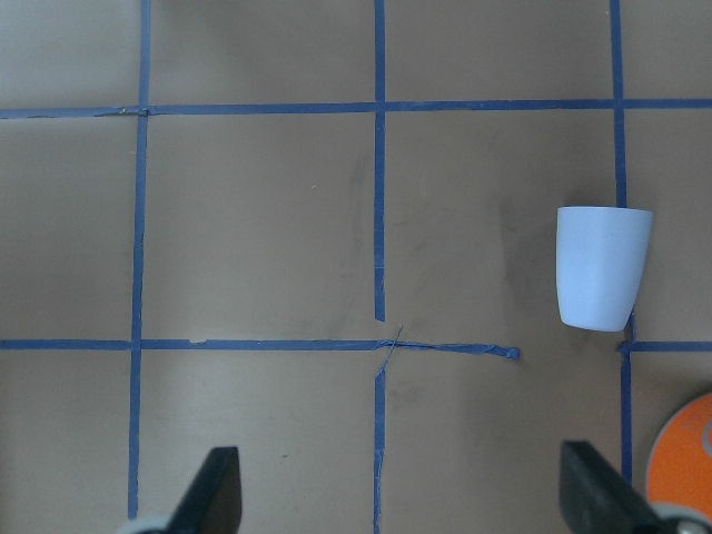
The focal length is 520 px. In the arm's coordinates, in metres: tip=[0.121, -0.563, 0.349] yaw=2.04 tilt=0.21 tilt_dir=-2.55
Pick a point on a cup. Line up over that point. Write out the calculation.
Cup: at (602, 241)
Spot straight below the gripper: (384, 365)
Gap right in the image ≈ 0.187 m
Gap up in the image ≈ 0.106 m
Image right, in the arm's axes = (cos(yaw), sin(yaw)) = (cos(2.04), sin(2.04)) = (-0.452, 0.892)
Image up, in the arm's axes = (-sin(yaw), cos(yaw)) = (-0.892, -0.452)
Move = gap right × image right + gap up × image up = 0.187 × (-0.452, 0.892) + 0.106 × (-0.892, -0.452) = (-0.179, 0.119) m
Goal = tip + move = (0.121, -0.563) + (-0.179, 0.119) = (-0.058, -0.444) m
Length of the move = √((-0.179)² + 0.119²) = 0.215 m
Lined up already (within 0.02 m)? 0.215 ≥ 0.02, so no
